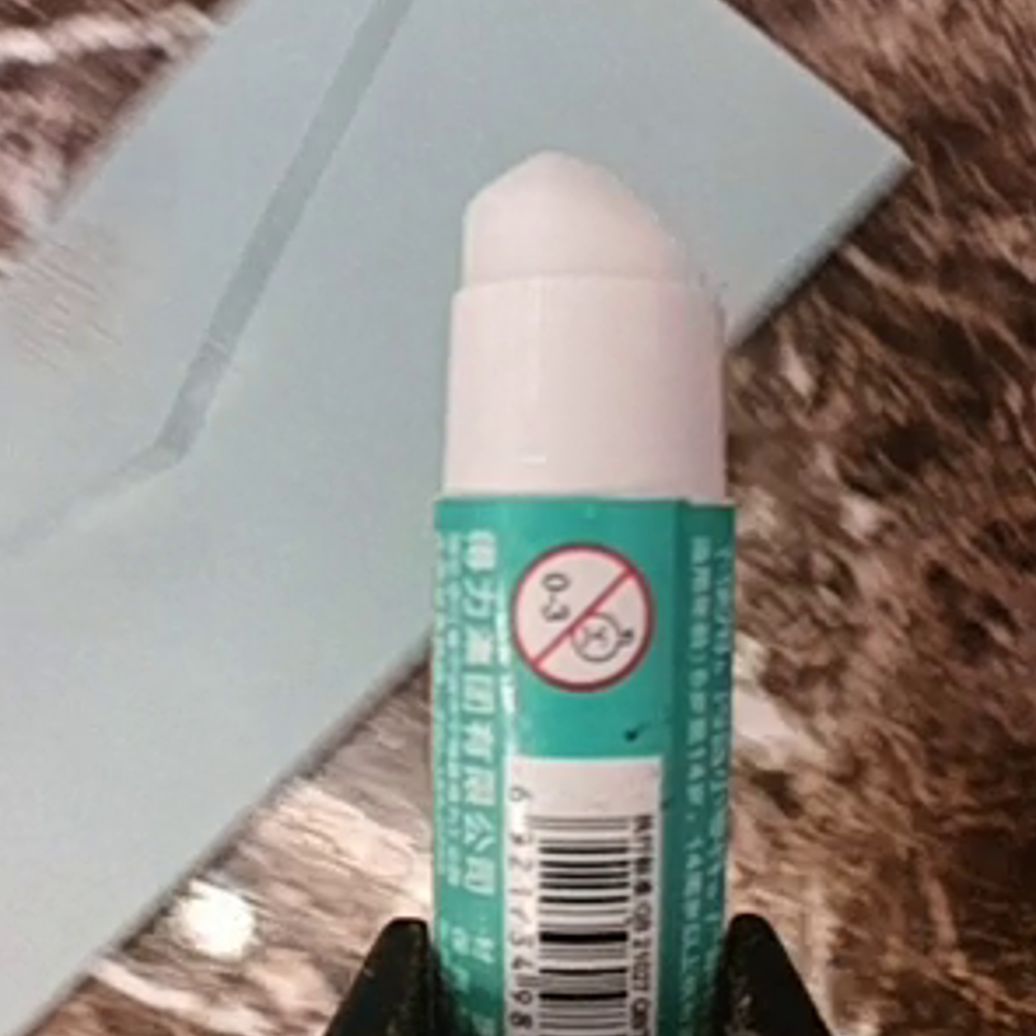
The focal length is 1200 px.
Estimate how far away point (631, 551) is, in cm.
7.9
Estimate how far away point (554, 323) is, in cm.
8.3
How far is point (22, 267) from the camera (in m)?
0.208
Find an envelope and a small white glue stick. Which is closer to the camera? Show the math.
Envelope: at (117, 568), depth ≈ 18.7 cm
Small white glue stick: at (582, 635), depth ≈ 7.8 cm
Comparison: 7.8 < 18.7
Closer to the camera: small white glue stick
